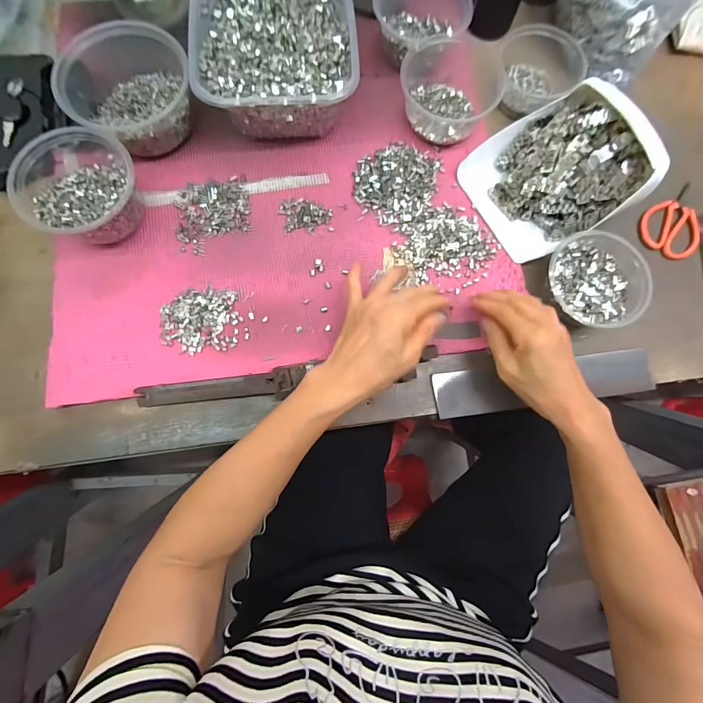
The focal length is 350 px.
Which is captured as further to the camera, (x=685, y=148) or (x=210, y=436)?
(x=685, y=148)

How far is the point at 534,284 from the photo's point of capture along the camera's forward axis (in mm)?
387

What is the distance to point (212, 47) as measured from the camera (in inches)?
15.08

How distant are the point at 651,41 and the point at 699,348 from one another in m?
0.377

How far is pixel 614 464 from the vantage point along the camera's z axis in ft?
0.929

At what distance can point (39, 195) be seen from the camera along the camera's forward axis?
0.360 meters

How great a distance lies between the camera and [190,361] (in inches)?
14.66

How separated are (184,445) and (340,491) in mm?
266

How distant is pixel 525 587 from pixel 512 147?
1.839 feet

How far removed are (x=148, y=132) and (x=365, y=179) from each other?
235 mm

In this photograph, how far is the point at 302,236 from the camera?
0.403m

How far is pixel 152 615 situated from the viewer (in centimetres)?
25.6

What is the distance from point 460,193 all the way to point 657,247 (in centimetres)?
24.4

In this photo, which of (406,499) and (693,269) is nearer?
(693,269)

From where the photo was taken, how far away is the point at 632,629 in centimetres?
27.9

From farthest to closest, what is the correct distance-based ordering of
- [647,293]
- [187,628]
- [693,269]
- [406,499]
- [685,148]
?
[406,499]
[685,148]
[693,269]
[647,293]
[187,628]

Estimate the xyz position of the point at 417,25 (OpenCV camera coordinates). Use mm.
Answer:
(86, -418, 449)

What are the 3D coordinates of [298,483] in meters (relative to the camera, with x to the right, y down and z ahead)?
(-0.078, 0.198, 0.532)

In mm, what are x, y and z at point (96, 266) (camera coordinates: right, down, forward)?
(-271, -91, 386)

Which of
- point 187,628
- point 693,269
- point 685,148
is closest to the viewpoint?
point 187,628

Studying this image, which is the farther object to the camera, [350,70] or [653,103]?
[653,103]

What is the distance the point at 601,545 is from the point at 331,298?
0.342m

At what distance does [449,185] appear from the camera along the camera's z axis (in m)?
0.418
